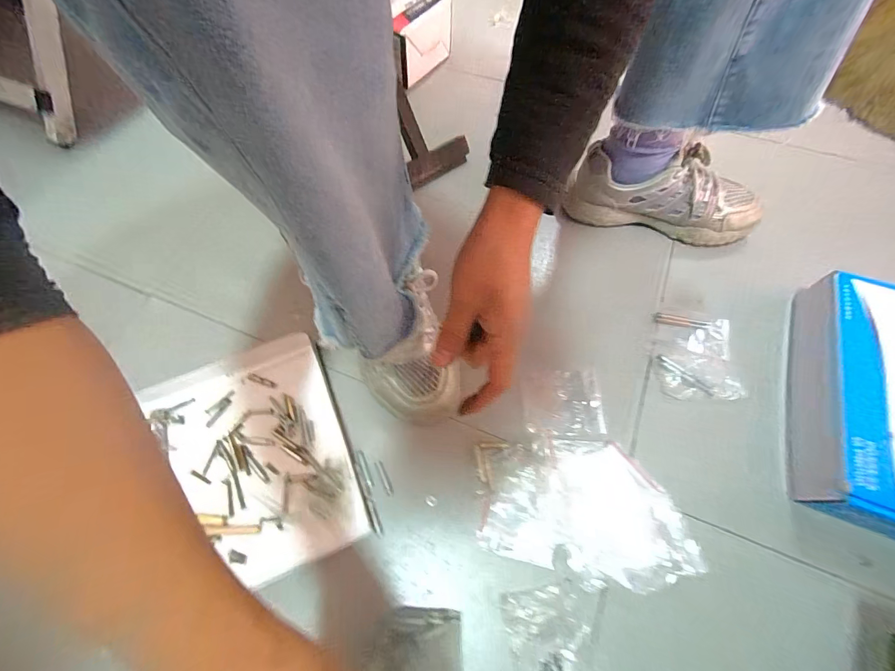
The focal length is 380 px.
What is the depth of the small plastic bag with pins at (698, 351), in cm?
42.3
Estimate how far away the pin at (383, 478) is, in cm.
38.0
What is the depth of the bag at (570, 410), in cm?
40.0
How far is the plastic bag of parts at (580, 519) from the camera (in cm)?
35.4
